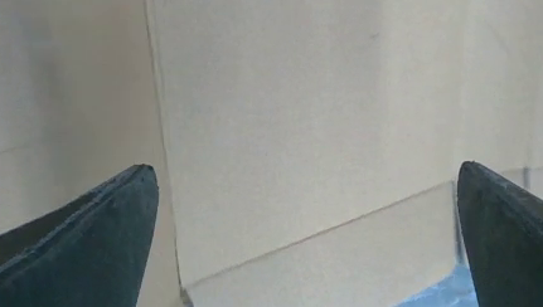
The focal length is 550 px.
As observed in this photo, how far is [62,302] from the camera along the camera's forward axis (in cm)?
9.8

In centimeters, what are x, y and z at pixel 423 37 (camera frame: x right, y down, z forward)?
(9.1, -6.9, 31.4)

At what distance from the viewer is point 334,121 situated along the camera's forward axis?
30.9 centimetres

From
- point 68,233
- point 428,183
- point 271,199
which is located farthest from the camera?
point 428,183

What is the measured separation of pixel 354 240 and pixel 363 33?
12.4 cm

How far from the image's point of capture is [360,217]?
32.8 centimetres

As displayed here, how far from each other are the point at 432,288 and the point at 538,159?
0.114 metres

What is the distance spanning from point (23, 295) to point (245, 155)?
214 millimetres

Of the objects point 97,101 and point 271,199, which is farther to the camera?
point 271,199

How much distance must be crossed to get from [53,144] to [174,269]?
0.091 metres

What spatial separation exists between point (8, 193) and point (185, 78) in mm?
95

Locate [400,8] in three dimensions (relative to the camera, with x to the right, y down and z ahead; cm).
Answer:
(7.5, -8.4, 30.5)

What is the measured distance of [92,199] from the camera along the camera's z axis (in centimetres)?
11.9

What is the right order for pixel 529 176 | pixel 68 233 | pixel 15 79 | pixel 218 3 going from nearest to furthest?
pixel 68 233
pixel 15 79
pixel 218 3
pixel 529 176

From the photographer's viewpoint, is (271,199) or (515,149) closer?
(271,199)

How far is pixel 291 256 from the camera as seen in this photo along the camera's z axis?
1.049 feet

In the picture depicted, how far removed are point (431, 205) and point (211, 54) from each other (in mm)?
169

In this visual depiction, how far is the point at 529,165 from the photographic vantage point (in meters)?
0.359

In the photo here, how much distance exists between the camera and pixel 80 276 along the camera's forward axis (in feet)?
0.344

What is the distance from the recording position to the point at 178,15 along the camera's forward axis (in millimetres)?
260

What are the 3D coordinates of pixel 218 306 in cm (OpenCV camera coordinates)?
(-2.9, 8.4, 31.3)

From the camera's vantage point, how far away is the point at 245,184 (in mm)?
301

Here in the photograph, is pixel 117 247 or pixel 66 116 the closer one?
pixel 117 247
